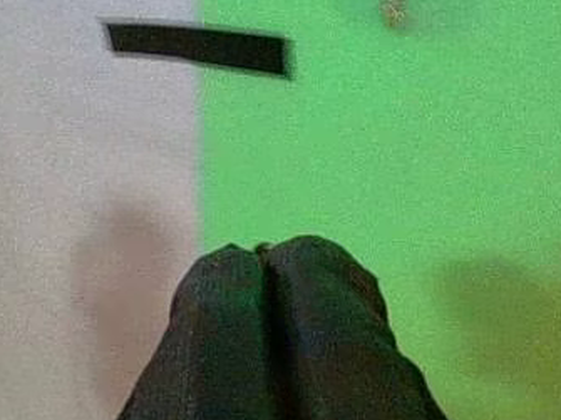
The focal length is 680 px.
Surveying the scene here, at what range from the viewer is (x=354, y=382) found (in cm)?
6.6

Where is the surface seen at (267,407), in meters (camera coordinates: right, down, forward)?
(-0.001, 0.019, 0.064)

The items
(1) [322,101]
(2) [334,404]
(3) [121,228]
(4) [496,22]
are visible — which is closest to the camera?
(2) [334,404]

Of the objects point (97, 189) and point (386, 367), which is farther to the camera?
point (97, 189)

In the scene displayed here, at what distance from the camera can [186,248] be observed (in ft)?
1.09

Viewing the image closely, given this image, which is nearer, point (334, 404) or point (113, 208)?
point (334, 404)

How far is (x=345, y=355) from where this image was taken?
0.07 meters

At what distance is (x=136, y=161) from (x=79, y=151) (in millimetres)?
51

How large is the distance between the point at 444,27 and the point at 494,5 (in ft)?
0.05

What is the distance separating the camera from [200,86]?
0.948ft

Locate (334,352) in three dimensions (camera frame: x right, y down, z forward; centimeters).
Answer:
(0.5, 1.4, 7.0)

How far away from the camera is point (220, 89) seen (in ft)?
0.93

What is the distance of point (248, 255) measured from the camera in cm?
9.2

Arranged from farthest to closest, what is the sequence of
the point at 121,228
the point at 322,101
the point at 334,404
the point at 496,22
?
the point at 121,228, the point at 322,101, the point at 496,22, the point at 334,404

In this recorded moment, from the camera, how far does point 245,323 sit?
0.240 ft

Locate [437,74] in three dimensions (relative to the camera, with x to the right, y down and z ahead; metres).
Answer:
(0.048, -0.042, 0.217)

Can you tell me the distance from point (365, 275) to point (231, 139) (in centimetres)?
20.0

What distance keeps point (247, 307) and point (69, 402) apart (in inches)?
17.80

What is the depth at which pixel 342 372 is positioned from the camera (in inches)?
2.65

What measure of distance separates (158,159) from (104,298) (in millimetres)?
119

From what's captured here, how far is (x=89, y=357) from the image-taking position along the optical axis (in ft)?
1.44

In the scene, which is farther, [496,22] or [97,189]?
[97,189]

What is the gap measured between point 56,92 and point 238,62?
0.14 m
